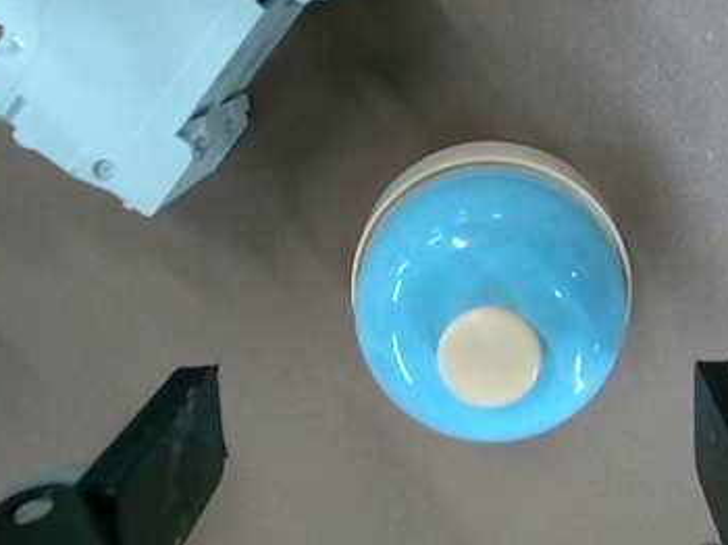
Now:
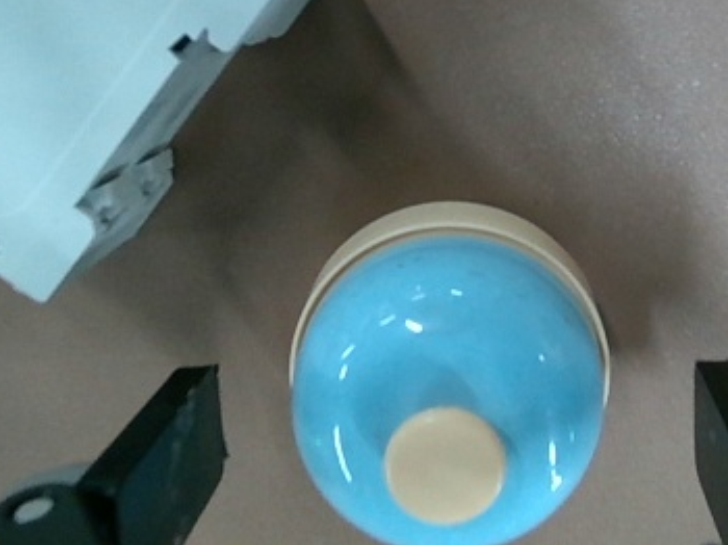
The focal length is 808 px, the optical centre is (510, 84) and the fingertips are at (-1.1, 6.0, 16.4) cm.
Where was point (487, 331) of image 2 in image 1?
[524, 246]
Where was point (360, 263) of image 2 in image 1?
[413, 192]
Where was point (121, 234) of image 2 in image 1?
[209, 163]
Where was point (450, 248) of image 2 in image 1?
[491, 178]
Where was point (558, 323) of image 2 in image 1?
[586, 242]
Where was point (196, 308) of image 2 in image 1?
[269, 233]
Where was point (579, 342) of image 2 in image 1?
[604, 259]
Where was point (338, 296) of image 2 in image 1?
[393, 220]
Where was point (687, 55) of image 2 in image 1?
[702, 11]
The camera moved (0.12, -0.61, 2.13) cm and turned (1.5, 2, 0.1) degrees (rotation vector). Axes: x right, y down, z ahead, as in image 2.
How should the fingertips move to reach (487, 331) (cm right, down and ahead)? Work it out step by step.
Same point in image 1: (524, 246)
Lens distortion: small
Without the rotation = (524, 246) rotated by (-1.5, -2, -0.1) degrees = (496, 268)
Parallax in y = 268 - 331 = -63 px
Pixels from centre = 268 - 84 = 184 px
Depth = (focal length * move down - pixels from centre * move ahead) / parallax = (808 * (-0.61) - 184 * 2.13) / (-63) = (-492.88 - 391.92) / (-63) = -884.8 / (-63) = 14.0 cm
Right of the camera = (x - centre x) * depth / focal length = (487 - 510) * 14.0 / 808 = -0.4 cm
Down from the camera = (y - centre y) * depth / focal length = (331 - 84) * 14.0 / 808 = 4.3 cm
Offset = (right, down, depth) - fingertips = (-0.4, 4.3, 14.0) - (-1.1, 6.0, 16.4) = (0.7, -1.7, -2.4) cm
Between the fingers? no
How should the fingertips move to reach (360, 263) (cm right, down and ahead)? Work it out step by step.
Same point in image 1: (413, 192)
Lens distortion: small
Without the rotation = (413, 192) rotated by (-1.5, -2, -0.1) degrees = (384, 214)
Parallax in y = 214 - 263 = -49 px
Pixels from centre = 214 - 84 = 130 px
Depth = (focal length * move down - pixels from centre * move ahead) / parallax = (808 * (-0.61) - 130 * 2.13) / (-49) = (-492.88 - 276.9) / (-49) = -769.78 / (-49) = 15.7 cm
Right of the camera = (x - centre x) * depth / focal length = (360 - 510) * 15.7 / 808 = -2.9 cm
Down from the camera = (y - centre y) * depth / focal length = (263 - 84) * 15.7 / 808 = 3.5 cm
Offset = (right, down, depth) - fingertips = (-2.9, 3.5, 15.7) - (-1.1, 6.0, 16.4) = (-1.8, -2.5, -0.7) cm
Between the fingers? no
